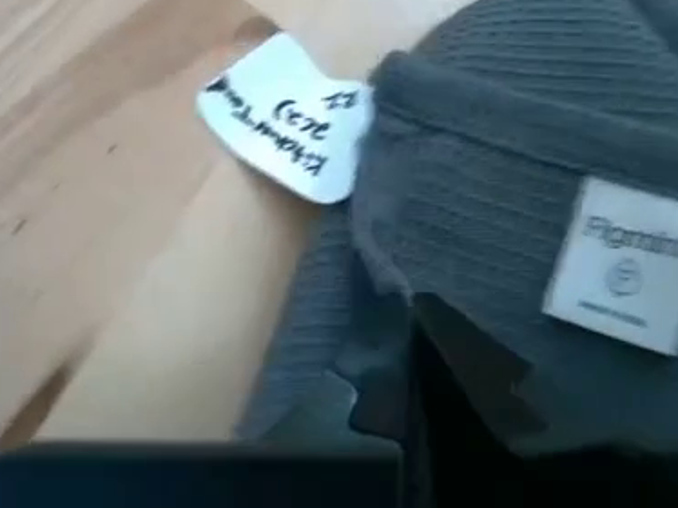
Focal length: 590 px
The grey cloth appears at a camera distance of 16 centimetres.
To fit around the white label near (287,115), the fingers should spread 4 centimetres.
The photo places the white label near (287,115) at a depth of 14 centimetres.
